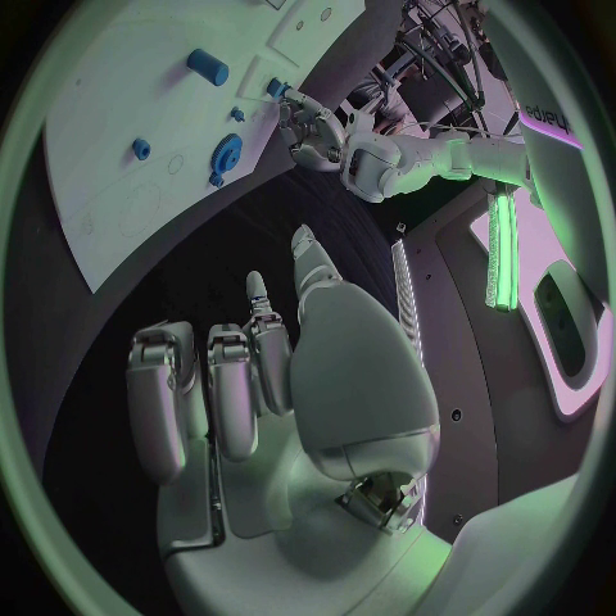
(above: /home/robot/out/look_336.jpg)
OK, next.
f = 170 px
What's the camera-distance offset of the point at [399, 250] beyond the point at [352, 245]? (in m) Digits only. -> 0.92
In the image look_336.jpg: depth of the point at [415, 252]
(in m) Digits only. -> 2.22
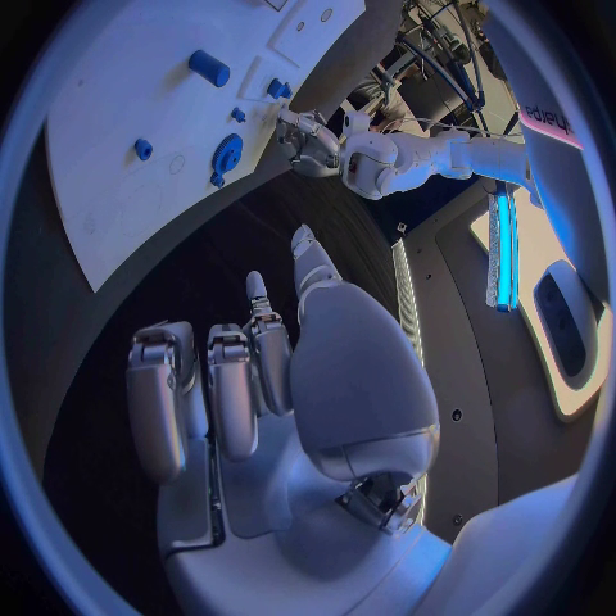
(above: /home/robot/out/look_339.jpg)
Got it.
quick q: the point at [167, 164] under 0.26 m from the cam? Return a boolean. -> true
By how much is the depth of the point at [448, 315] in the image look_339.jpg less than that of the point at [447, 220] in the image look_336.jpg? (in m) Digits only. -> 0.50
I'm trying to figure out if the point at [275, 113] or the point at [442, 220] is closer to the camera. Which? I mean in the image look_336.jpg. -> point at [275, 113]
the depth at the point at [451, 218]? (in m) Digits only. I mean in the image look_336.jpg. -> 1.90
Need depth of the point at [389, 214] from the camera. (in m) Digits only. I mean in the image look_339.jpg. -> 2.36
